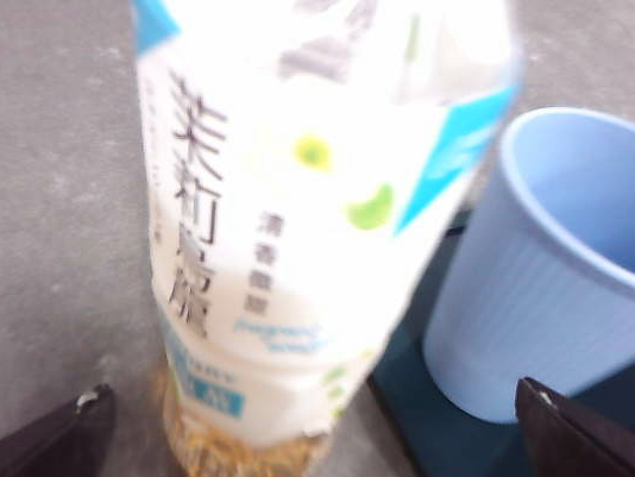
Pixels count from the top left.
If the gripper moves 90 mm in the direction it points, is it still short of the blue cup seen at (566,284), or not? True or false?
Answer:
false
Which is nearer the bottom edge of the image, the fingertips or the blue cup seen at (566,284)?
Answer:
the fingertips
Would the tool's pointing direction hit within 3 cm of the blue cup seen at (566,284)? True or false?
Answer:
false
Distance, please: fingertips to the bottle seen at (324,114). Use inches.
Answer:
2.9 in
